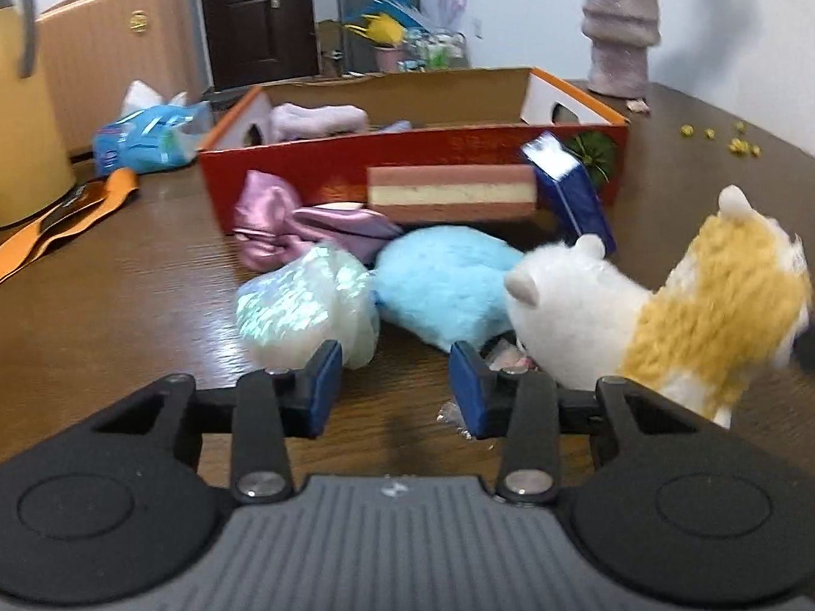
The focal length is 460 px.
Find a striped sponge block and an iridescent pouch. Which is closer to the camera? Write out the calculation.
Striped sponge block: at (451, 195), depth ≈ 25.9 cm
Iridescent pouch: at (302, 308), depth ≈ 18.4 cm
Depths: 18.4 < 25.9
Closer: iridescent pouch
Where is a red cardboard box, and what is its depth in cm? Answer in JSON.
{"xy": [338, 167], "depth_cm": 31.7}
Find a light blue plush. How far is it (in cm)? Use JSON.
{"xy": [442, 283], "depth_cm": 21.9}
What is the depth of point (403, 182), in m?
0.259
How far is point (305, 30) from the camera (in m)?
4.340
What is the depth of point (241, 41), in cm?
426.7
